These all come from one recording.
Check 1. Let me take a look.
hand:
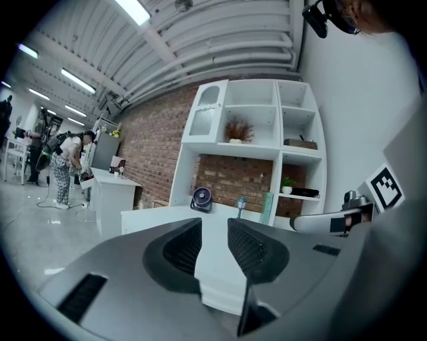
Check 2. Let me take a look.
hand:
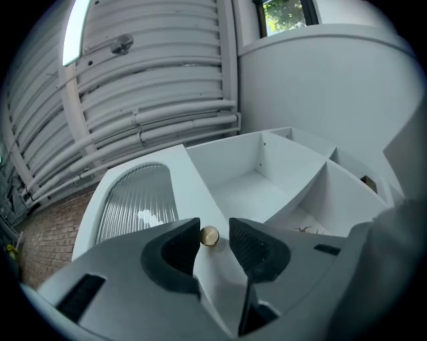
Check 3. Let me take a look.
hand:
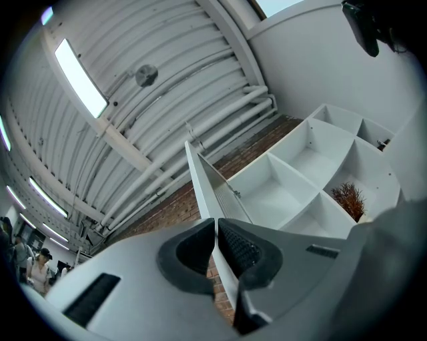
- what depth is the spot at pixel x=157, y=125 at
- Maybe 110.5 centimetres.
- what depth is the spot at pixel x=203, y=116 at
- Roughly 122.1 centimetres.
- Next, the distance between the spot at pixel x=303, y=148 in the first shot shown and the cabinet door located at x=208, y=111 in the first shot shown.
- Estimated: 70.9 centimetres.
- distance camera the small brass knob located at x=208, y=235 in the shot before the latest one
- It's about 9.5 centimetres away.
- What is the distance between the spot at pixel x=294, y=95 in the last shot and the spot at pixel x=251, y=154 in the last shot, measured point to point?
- Close to 84.5 centimetres.
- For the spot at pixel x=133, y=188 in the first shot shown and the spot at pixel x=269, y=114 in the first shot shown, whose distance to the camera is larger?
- The spot at pixel x=133, y=188 in the first shot shown sits farther back.
